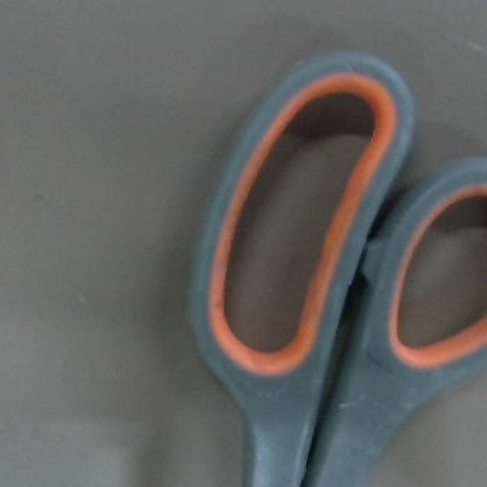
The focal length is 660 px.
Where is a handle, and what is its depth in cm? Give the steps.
Location: (274, 386)
Opposite edges: (197, 255), (342, 302)
Span in the image = sqrt((342 - 197)^2 + (302 - 255)^2) = 152 px
Physical span: about 3.2 cm
Distance = focal length * physical span / span in the image = 660 * 3.2 / 152 = 13.9 cm
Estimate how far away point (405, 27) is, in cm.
14.1
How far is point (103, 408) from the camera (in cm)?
14.8
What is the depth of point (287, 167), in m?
0.143
